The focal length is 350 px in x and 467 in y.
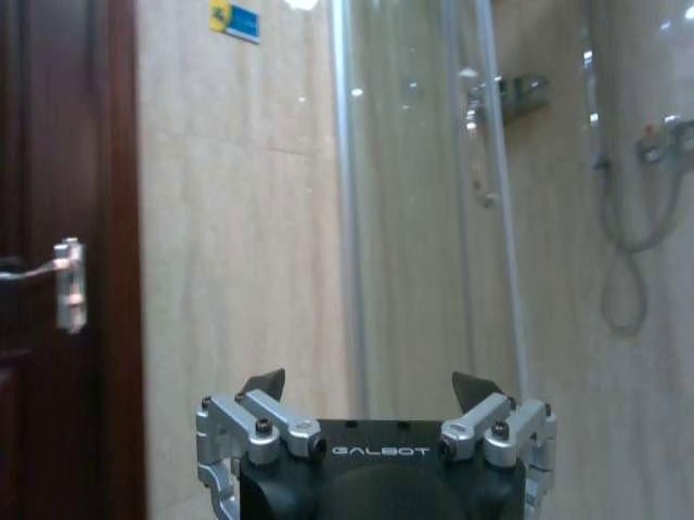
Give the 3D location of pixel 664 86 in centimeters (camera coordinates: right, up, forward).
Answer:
(98.0, 41.1, 109.6)

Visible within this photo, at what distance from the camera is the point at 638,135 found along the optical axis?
1.141 metres

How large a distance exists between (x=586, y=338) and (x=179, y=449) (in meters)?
1.300

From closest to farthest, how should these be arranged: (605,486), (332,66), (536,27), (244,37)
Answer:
(244,37) < (332,66) < (605,486) < (536,27)

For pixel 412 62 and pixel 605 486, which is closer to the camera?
pixel 412 62

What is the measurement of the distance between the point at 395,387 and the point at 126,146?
72.3cm

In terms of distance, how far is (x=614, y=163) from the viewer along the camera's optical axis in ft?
3.883

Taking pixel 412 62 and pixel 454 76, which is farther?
pixel 412 62

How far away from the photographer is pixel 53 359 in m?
0.721

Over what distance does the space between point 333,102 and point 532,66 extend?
0.903m

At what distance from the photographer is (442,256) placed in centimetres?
76.0

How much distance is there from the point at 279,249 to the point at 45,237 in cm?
48.6

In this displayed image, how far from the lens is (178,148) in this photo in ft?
2.615

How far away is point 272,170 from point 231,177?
0.109 m

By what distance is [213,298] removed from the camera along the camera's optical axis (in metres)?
0.809

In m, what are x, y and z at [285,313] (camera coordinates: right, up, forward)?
(-0.167, -0.100, 0.902)

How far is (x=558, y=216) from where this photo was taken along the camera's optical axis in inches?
52.23

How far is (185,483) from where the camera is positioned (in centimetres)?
74.6

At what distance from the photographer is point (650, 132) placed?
1.114 meters

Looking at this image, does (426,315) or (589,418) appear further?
(589,418)

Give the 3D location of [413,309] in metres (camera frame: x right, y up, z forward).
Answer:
(0.148, -0.084, 0.826)

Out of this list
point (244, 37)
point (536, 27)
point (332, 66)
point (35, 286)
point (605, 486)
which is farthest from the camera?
point (536, 27)

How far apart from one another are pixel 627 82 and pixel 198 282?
140.4 centimetres
